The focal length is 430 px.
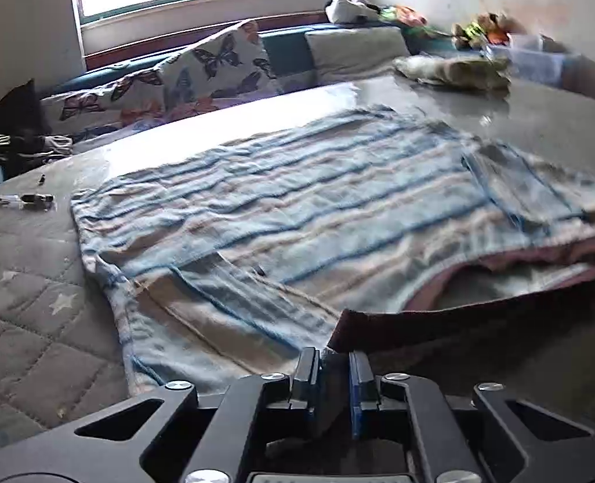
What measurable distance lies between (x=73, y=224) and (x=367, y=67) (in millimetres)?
2142

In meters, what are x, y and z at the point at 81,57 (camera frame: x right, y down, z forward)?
(-1.118, -0.938, 1.864)

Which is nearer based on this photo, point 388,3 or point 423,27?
point 423,27

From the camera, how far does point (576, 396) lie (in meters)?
0.162

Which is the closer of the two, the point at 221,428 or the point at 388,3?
the point at 221,428

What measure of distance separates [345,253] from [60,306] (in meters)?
0.207

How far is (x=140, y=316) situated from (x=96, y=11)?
2925mm

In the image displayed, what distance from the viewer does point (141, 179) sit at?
458 millimetres

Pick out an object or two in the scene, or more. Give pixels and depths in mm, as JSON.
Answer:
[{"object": "pen", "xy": [26, 200], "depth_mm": 472}, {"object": "round table", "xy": [6, 304], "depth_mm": 287}, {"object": "blue-and-beige striped towel", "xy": [331, 189], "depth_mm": 380}, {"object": "folded cloth", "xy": [453, 70], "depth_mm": 681}]

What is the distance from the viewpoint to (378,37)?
222.5 centimetres

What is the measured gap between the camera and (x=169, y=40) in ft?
7.584

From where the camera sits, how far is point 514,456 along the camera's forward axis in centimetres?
6.5

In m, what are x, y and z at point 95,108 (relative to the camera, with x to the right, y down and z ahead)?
(-0.928, -0.608, 1.756)

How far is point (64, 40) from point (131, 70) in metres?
0.419

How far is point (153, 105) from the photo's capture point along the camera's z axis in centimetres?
186.1

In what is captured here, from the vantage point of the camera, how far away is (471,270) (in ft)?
0.793

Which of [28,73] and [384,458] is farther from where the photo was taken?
[28,73]

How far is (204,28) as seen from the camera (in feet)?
7.937
